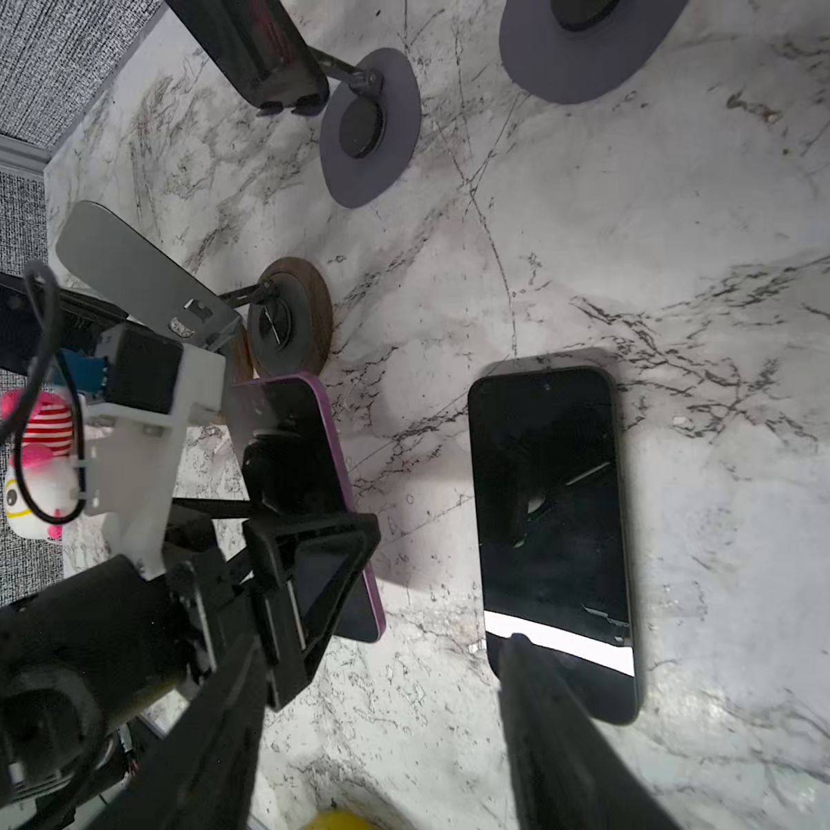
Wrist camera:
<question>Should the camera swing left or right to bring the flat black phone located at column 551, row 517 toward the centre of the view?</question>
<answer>right</answer>
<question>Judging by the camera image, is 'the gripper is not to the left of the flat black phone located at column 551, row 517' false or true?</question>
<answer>false</answer>
